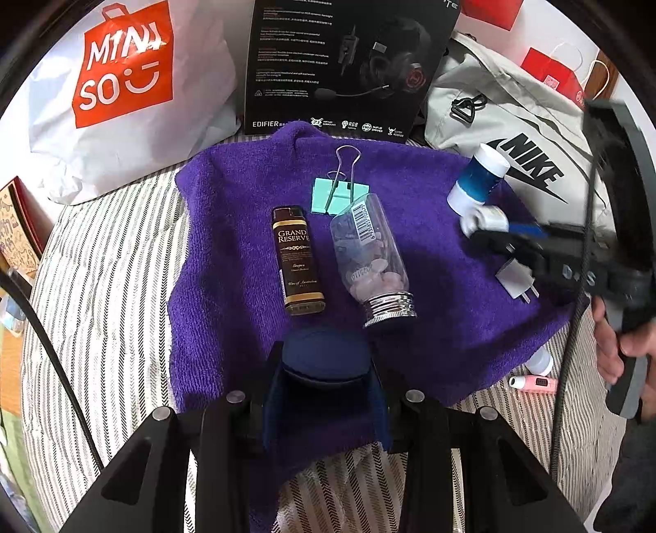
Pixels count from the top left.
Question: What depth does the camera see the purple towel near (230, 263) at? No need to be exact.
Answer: approx. 14 centimetres

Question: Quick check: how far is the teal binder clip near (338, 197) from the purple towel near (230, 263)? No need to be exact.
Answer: approx. 9 centimetres

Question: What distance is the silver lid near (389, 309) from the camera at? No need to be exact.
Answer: approx. 12 centimetres

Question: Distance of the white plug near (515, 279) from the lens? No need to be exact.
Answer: approx. 17 centimetres

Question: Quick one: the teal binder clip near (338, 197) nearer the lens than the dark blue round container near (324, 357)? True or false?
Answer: false

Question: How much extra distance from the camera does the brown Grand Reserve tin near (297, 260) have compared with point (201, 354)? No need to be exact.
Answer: approx. 6 centimetres

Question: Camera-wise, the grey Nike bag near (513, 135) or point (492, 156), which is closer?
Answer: point (492, 156)

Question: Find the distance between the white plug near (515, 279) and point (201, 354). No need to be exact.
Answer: approx. 23 centimetres

